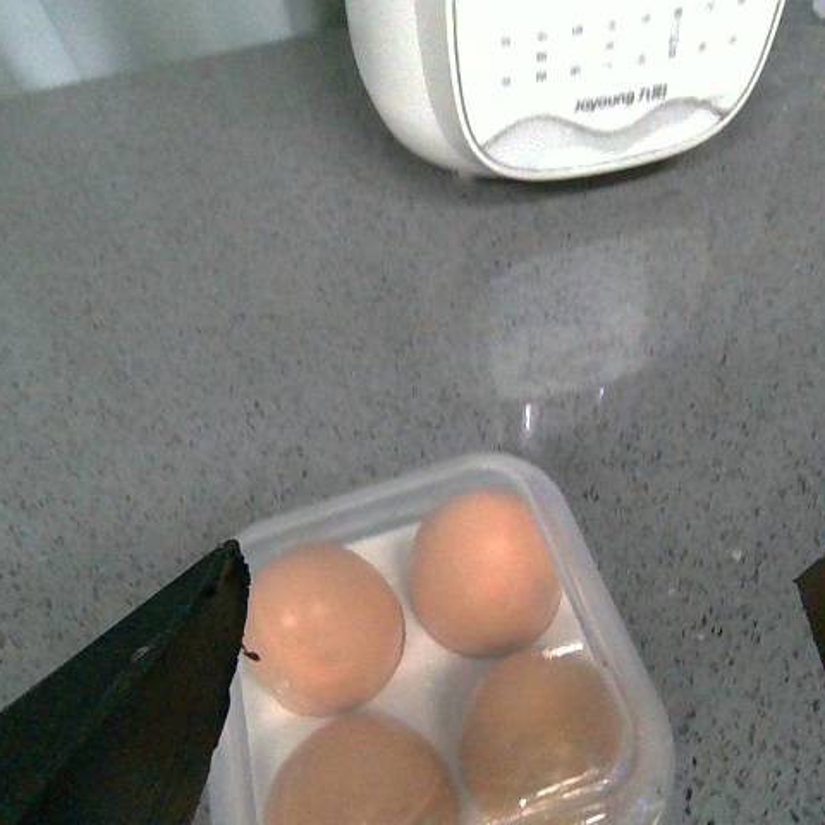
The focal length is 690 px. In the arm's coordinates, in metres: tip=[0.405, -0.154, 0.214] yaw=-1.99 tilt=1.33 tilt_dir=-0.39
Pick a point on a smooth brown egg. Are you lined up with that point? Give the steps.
Smooth brown egg: at (365, 769)
Spot straight below the gripper: (530, 726)
Offset right in the picture ≈ -0.035 m
Offset up in the picture ≈ -0.006 m
Picture right, in the arm's axes = (cos(yaw), sin(yaw)) = (cos(-1.99), sin(-1.99)) = (-0.407, -0.913)
Picture up, in the arm's axes = (-sin(yaw), cos(yaw)) = (0.913, -0.407)
Move = offset right × picture right + offset up × picture up = -0.035 × (-0.407, -0.913) + (-0.006) × (0.913, -0.407) = (0.009, 0.034) m
Target = tip + move = (0.405, -0.154) + (0.009, 0.034) = (0.414, -0.120) m
Length of the move = √(0.009² + 0.034²) = 0.035 m
Lined up (within 0.02 m)? 0.035 ≥ 0.02, so no
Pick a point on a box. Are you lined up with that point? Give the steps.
Box: at (353, 514)
Spot straight below the gripper: (530, 726)
Offset right in the picture ≈ -0.041 m
Offset up in the picture ≈ 0.051 m
Picture right, in the arm's axes = (cos(yaw), sin(yaw)) = (cos(-1.99), sin(-1.99)) = (-0.407, -0.913)
Picture up, in the arm's axes = (-sin(yaw), cos(yaw)) = (0.913, -0.407)
Move = offset right × picture right + offset up × picture up = -0.041 × (-0.407, -0.913) + 0.051 × (0.913, -0.407) = (0.063, 0.017) m
Target = tip + move = (0.405, -0.154) + (0.063, 0.017) = (0.468, -0.137) m
Length of the move = √(0.063² + 0.017²) = 0.065 m
Lined up (within 0.02 m)? 0.065 ≥ 0.02, so no
